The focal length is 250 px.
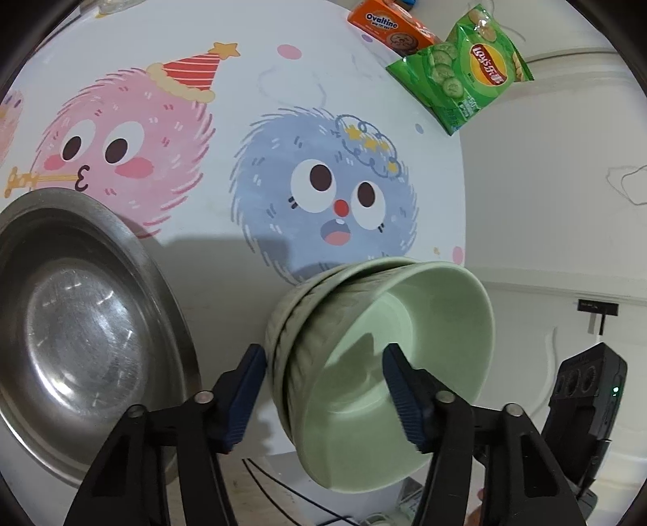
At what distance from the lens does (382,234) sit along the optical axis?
22.1cm

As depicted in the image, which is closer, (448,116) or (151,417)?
(151,417)

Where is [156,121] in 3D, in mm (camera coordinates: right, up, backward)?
(-121, 117, -119)

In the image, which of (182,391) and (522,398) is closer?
(182,391)

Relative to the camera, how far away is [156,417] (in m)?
0.065

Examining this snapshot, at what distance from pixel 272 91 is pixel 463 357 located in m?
0.241

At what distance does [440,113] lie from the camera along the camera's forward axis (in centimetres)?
24.6

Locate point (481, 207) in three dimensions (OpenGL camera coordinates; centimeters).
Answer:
(69.7, 34.4, -92.0)

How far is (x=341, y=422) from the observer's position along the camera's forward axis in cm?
13.4

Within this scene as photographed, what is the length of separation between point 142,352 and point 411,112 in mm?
354

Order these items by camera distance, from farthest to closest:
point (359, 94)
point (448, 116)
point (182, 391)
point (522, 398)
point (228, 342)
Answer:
point (522, 398) → point (448, 116) → point (359, 94) → point (228, 342) → point (182, 391)

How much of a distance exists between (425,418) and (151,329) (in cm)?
15.0

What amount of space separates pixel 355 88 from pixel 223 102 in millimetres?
137

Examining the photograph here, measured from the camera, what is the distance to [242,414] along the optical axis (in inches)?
3.20

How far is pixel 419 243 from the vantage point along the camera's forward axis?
0.812 feet

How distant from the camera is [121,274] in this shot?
109 millimetres

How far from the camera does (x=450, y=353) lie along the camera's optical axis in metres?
0.136

